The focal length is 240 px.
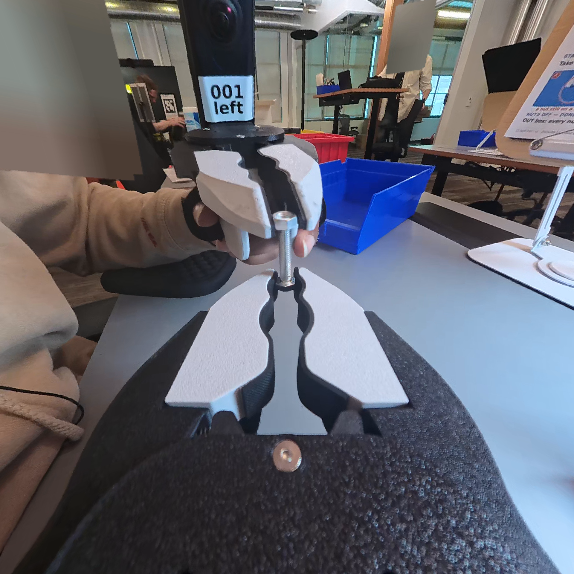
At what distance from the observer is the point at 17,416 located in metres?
0.15

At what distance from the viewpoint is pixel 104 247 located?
0.997 ft

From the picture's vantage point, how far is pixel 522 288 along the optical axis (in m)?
0.32

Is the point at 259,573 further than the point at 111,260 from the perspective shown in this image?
No

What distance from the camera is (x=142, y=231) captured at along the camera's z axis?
28.9cm

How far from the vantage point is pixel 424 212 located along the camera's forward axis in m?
0.57

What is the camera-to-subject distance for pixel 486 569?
3.7 cm

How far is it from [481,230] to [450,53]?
6955mm

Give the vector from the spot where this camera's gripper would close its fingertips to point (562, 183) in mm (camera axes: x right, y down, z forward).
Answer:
(374, -132, 182)

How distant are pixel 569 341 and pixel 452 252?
0.646ft

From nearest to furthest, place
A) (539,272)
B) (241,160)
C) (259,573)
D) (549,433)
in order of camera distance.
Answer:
(259,573) < (241,160) < (549,433) < (539,272)

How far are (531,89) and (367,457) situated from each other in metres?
0.50

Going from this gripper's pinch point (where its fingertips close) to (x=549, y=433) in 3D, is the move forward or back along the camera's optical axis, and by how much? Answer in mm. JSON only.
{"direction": "forward", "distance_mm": 34}

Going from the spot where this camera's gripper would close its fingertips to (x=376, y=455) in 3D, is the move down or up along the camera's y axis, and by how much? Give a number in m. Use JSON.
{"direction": "down", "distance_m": 0.043}

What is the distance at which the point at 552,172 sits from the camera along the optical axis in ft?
4.05

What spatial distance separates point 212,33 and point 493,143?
2.46m

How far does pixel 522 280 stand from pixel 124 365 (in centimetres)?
49.6

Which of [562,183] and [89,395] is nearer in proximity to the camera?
[89,395]

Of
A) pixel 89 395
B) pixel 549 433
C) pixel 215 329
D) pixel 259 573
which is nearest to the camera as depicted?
pixel 259 573

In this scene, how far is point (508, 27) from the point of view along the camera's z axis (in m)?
3.63

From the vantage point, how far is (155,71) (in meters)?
4.75

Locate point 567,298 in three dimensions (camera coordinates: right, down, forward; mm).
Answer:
(347, 15, 298)

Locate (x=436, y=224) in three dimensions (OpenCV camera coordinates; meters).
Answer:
(0.319, -0.134, 0.515)

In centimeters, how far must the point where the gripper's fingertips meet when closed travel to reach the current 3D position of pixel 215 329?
6.7

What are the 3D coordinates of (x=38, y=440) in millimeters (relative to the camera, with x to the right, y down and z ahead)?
(-171, 106, 166)

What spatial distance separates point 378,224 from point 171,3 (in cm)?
705.9

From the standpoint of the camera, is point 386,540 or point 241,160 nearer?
point 386,540
